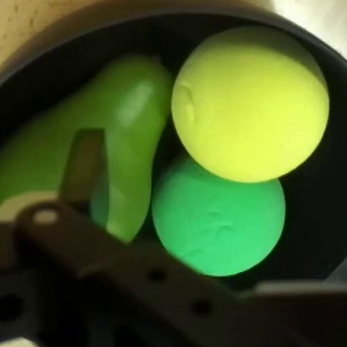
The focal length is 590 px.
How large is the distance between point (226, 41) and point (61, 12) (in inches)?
2.83

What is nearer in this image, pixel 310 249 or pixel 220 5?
pixel 220 5

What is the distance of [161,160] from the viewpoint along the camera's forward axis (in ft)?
0.844

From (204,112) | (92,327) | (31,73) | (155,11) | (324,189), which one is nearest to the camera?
(92,327)

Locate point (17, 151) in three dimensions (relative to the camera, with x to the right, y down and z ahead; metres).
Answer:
(-0.060, -0.009, 0.231)

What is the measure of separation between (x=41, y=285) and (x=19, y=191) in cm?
12.2

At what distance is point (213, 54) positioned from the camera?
0.207m

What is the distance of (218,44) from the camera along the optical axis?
20.8cm

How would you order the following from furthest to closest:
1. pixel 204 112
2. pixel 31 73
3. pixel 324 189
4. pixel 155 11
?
pixel 324 189, pixel 31 73, pixel 204 112, pixel 155 11

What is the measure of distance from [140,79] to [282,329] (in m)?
0.161

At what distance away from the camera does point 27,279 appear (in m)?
0.107

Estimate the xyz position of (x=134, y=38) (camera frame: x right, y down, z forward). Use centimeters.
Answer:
(-1.6, -5.5, 23.8)

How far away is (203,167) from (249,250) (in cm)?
4.7

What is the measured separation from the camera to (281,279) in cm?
27.9

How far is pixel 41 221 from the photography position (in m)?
0.110

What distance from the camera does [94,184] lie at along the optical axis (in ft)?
0.417

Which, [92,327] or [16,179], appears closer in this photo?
[92,327]

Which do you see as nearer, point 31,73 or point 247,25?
point 247,25

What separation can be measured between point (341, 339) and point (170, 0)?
13.0 cm

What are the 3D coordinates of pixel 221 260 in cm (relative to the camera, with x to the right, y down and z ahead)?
(2.0, 3.7, 25.4)

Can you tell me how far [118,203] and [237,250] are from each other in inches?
2.24

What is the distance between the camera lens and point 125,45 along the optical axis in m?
0.239

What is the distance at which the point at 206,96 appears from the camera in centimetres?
20.7
